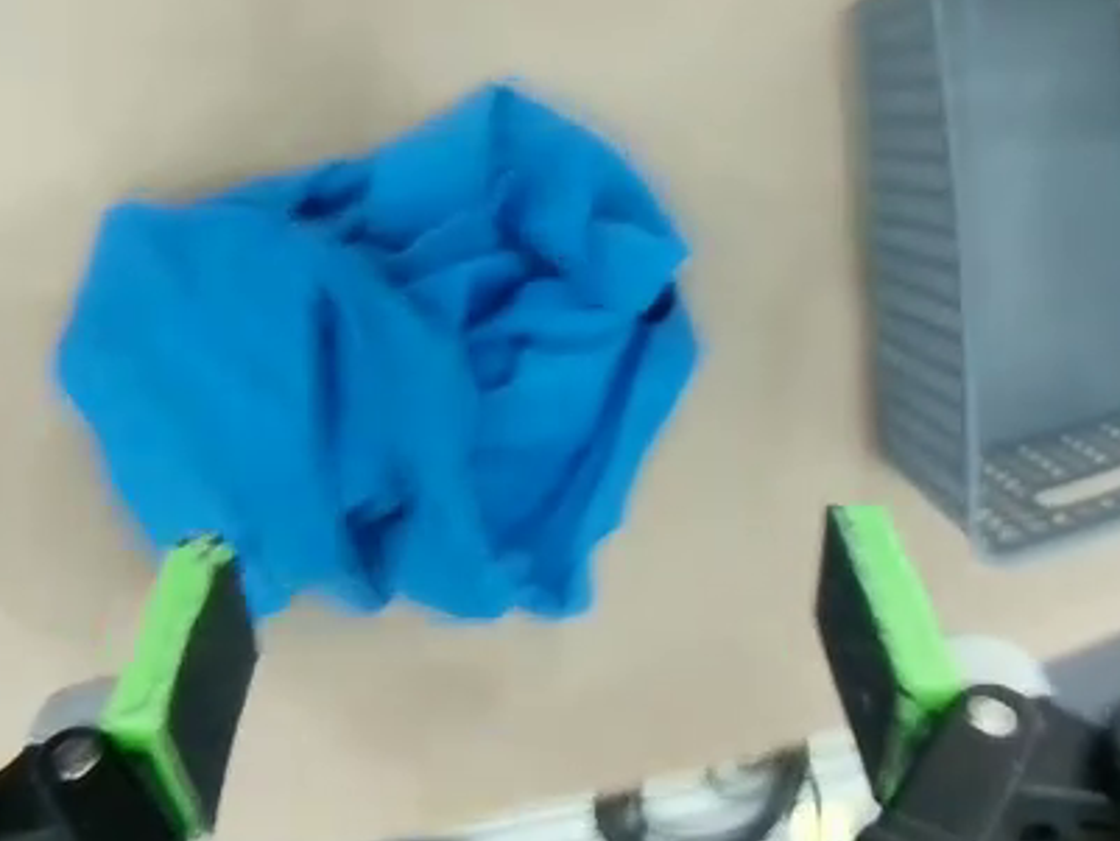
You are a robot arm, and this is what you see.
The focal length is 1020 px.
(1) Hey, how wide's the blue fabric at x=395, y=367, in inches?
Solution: Approx. 11.4 inches.
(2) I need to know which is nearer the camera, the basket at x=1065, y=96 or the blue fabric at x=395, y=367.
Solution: The blue fabric.
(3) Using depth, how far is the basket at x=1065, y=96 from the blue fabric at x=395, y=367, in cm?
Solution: Approx. 43.4 centimetres.
